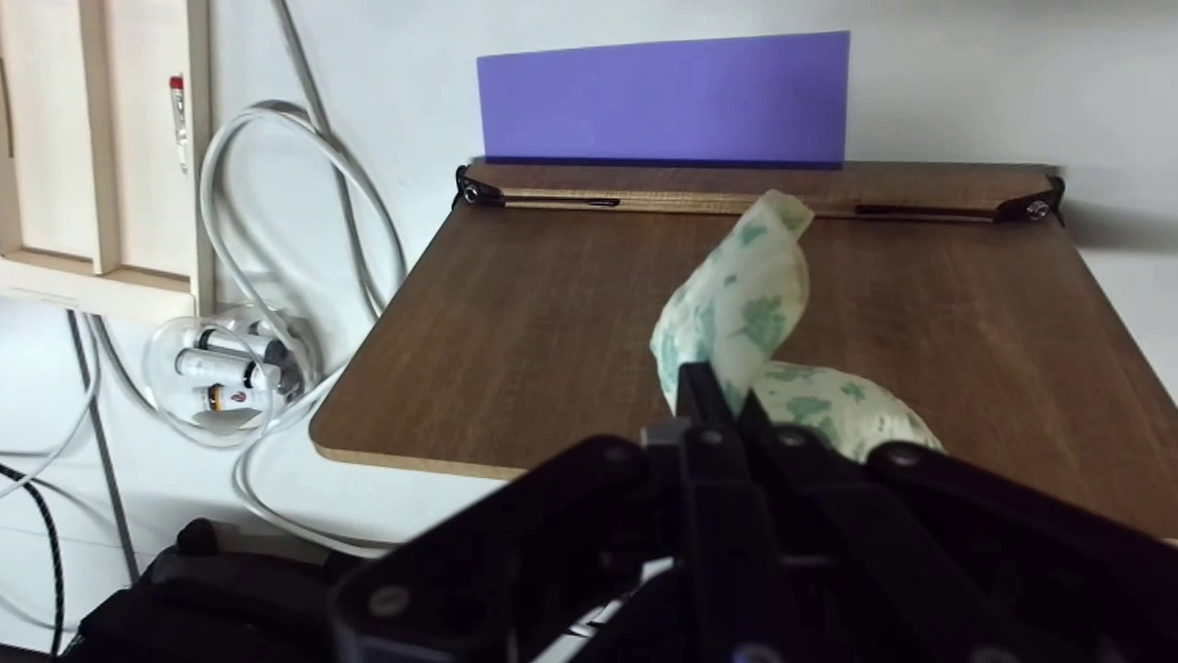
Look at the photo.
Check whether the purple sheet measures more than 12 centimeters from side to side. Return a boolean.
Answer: False
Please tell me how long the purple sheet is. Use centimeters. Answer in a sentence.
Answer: I'd guess 26.1 centimeters.
